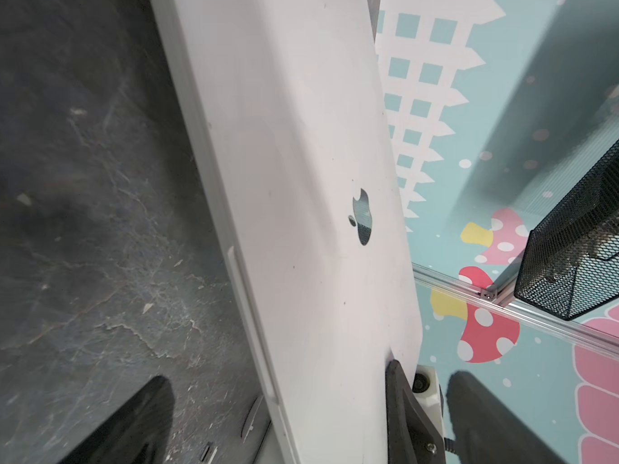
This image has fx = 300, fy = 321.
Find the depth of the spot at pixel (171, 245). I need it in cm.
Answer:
14.8
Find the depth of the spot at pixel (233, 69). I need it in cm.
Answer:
9.4
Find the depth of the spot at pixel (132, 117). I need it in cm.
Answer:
10.7
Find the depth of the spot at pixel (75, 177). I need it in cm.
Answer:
9.5
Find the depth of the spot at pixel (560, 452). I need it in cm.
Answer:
67.4
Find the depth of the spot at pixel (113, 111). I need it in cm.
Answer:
9.9
